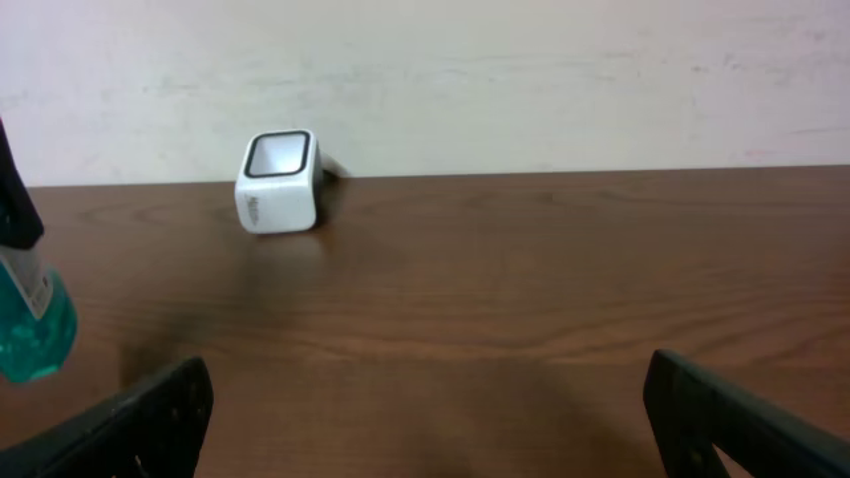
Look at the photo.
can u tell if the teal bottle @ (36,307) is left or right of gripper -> left
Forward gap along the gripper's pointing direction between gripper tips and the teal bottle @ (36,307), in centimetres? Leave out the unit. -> 12.8
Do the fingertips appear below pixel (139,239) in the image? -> yes
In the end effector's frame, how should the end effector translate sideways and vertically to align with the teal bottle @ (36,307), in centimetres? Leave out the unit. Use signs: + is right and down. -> -21.7, 6.4
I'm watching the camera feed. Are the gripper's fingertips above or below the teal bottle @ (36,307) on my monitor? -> below
